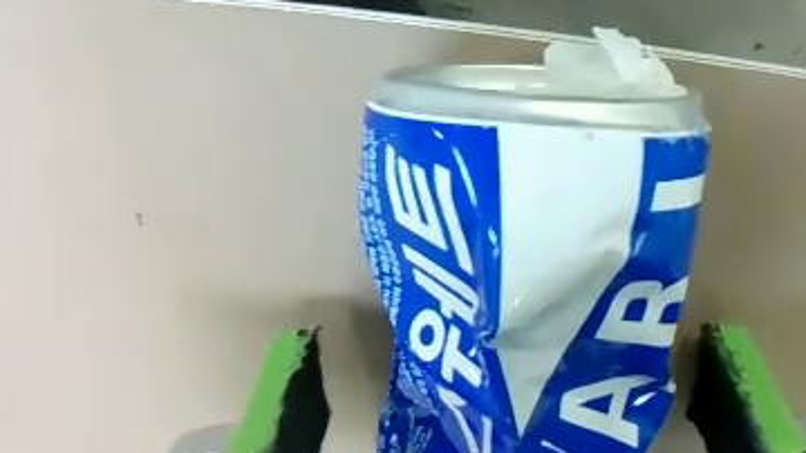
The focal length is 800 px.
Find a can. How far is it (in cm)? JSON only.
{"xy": [533, 350], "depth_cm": 11.0}
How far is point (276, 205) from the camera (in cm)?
15.7
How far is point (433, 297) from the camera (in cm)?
11.3
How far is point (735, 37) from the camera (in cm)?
99.0
